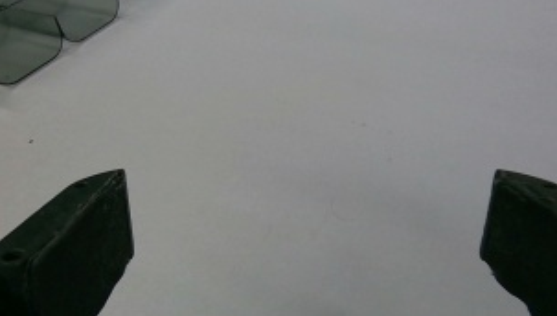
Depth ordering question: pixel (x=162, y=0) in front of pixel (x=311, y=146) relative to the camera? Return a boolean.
false

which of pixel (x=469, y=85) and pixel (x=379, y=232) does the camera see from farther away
It would be pixel (x=469, y=85).

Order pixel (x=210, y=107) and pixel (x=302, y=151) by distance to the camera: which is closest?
Pixel (x=302, y=151), it seems.

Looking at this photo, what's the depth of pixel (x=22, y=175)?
It's roughly 19.7 centimeters from the lens.

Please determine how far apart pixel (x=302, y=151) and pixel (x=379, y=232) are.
About 5.7 centimeters.

